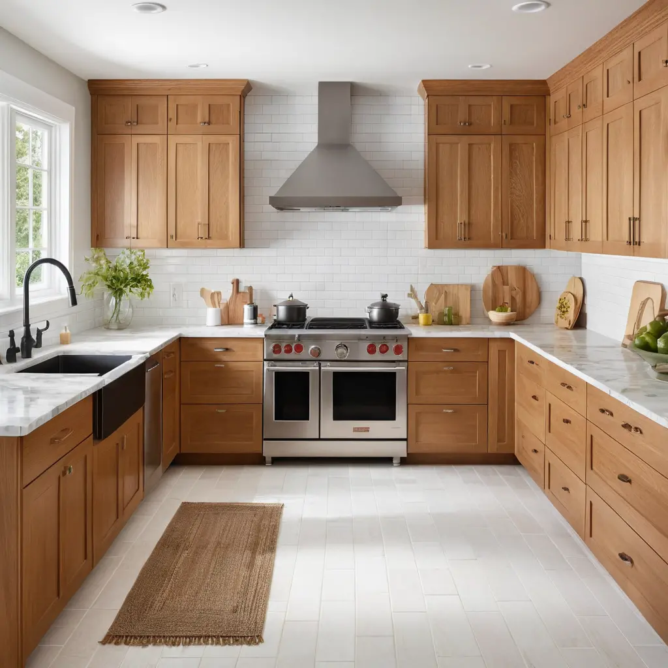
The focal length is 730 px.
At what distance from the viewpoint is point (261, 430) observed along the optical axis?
5145 mm

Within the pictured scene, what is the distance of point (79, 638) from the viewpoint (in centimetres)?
280

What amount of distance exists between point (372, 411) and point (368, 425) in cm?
10

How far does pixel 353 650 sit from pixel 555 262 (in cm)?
379

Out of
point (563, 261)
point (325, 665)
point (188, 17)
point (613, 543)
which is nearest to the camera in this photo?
point (325, 665)

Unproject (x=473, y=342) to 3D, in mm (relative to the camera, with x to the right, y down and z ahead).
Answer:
(979, 62, 5082)

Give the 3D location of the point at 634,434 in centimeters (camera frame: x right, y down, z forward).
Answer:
(119, 40, 288)

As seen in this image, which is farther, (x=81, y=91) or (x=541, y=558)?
(x=81, y=91)

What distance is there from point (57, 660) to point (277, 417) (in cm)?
264

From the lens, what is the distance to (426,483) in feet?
15.6

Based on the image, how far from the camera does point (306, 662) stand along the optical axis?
8.67 ft

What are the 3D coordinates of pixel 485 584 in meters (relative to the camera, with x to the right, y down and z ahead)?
(0.69, 1.13, 3.28)

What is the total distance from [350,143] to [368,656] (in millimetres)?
3809

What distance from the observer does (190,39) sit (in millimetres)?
4184

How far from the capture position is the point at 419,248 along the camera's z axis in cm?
564

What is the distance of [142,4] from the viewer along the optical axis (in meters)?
3.54

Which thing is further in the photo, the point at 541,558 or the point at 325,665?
the point at 541,558

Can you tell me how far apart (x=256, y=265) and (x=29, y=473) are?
3341mm

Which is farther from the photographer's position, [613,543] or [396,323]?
[396,323]

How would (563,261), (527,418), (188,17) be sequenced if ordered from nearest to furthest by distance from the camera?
(188,17) → (527,418) → (563,261)

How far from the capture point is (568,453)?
3.79 m

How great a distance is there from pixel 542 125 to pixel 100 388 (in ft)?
12.2

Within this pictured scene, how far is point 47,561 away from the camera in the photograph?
106 inches
